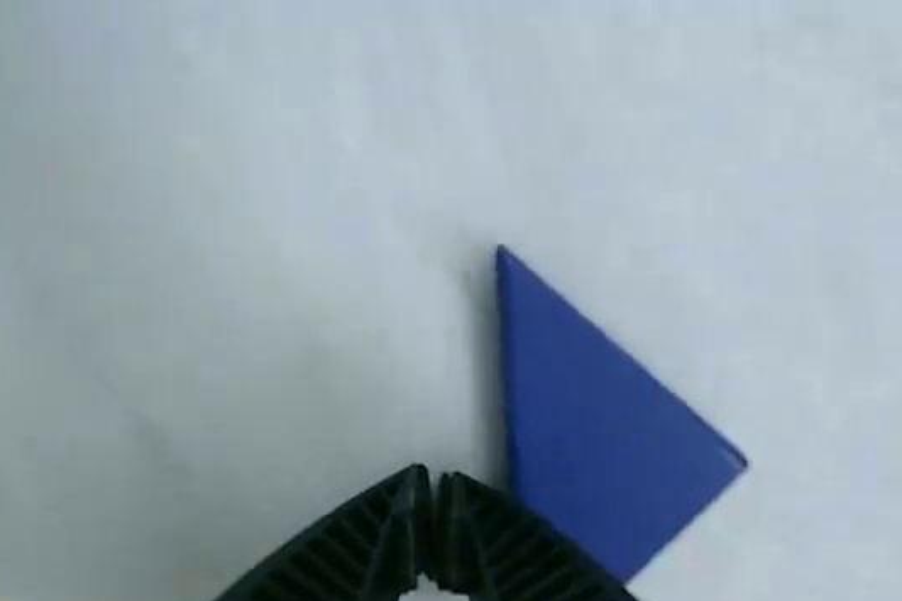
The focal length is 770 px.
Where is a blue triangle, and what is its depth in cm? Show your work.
Location: (615, 461)
Edge pixels: (511, 485), (626, 353)
Size in the image = sqrt((626 - 511)^2 + (485 - 353)^2) = 175 px
Physical size: about 2.9 cm
Depth = focal length * physical size / size in the image = 770 * 2.9 / 175 = 12.8 cm
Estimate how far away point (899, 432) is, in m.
0.13
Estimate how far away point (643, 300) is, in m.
0.13
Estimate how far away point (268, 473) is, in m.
0.14
